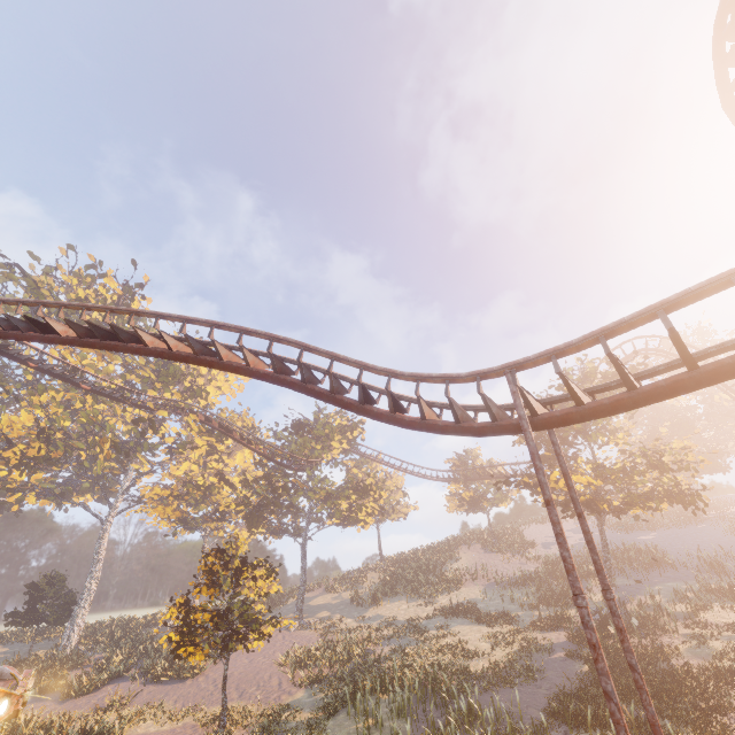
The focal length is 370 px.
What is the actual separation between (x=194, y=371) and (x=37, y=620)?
84.7ft

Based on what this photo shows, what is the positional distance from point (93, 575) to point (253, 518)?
15.4 metres

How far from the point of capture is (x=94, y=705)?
20.5 meters

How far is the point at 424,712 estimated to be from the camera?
15078 millimetres

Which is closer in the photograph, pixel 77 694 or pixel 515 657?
pixel 515 657

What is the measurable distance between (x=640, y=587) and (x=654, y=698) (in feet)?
52.3

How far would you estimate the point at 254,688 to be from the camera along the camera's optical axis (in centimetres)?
2039

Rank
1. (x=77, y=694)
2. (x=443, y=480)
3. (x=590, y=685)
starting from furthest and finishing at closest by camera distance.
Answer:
(x=443, y=480), (x=77, y=694), (x=590, y=685)

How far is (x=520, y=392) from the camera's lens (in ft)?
24.4

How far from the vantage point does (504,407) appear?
9375 millimetres

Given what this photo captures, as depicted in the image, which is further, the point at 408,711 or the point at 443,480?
the point at 443,480

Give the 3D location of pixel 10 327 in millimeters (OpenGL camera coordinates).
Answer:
(-12910, 1434, -13305)

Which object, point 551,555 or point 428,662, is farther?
point 551,555

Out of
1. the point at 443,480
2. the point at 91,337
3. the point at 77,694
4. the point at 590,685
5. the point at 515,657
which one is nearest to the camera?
the point at 91,337

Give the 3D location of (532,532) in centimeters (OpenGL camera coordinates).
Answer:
(2283, -2283, -5091)

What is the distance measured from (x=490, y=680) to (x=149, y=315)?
2143 centimetres

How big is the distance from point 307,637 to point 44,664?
19.7 meters

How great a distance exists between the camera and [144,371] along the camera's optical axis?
39.3 meters

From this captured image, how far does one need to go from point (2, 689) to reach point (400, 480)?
166ft

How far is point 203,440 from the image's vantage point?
124 ft

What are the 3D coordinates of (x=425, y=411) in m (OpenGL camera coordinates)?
(1.43, -1.09, -9.03)

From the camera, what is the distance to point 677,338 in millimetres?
5859

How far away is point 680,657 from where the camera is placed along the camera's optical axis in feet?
55.7
